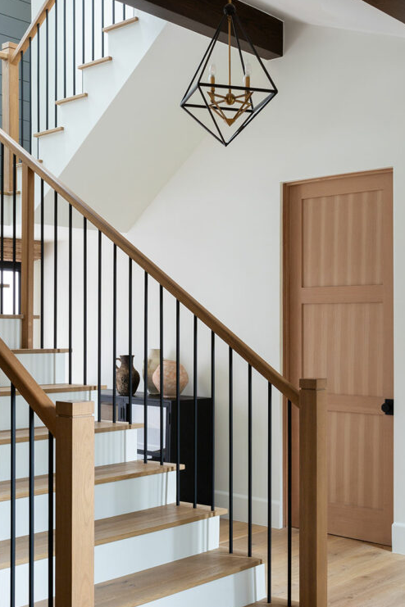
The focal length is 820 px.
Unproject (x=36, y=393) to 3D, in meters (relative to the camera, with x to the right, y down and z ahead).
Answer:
(-0.49, 0.26, 2.39)

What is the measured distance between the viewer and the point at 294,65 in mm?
5183

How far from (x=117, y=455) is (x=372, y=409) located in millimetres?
1795

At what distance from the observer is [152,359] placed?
5.67 meters

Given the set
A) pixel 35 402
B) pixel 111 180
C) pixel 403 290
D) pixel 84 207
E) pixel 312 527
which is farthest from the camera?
pixel 111 180

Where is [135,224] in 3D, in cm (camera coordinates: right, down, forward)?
(-50, -59, 614)

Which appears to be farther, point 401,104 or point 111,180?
point 111,180

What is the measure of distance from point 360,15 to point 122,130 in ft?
5.99

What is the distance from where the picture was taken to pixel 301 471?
3.21 metres

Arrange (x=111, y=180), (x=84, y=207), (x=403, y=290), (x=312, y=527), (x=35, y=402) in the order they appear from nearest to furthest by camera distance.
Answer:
(x=35, y=402), (x=312, y=527), (x=84, y=207), (x=403, y=290), (x=111, y=180)

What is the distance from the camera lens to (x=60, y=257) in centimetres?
679

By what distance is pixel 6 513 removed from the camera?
2.98m

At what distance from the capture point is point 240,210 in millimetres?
5473

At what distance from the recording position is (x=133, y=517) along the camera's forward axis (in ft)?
11.0

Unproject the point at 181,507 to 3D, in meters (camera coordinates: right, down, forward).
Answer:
(-0.09, 0.89, 3.54)

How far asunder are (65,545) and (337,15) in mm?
3061

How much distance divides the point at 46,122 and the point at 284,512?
10.5 feet

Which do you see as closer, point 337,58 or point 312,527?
point 312,527

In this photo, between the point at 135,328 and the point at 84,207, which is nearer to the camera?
the point at 84,207

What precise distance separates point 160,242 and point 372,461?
87.1 inches

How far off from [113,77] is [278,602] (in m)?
3.19

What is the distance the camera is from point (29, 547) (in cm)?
275

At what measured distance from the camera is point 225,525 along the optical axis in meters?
5.22
